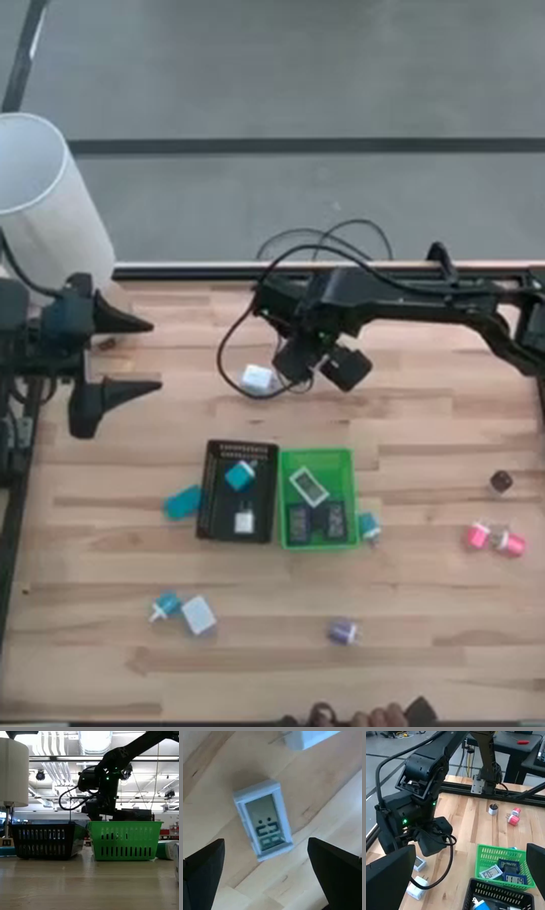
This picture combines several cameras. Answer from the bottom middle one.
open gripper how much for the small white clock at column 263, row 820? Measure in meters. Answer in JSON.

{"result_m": 0.035}

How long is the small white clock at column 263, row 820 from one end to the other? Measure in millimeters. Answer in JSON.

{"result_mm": 61}

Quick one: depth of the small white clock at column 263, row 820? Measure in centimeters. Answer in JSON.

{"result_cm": 12.8}

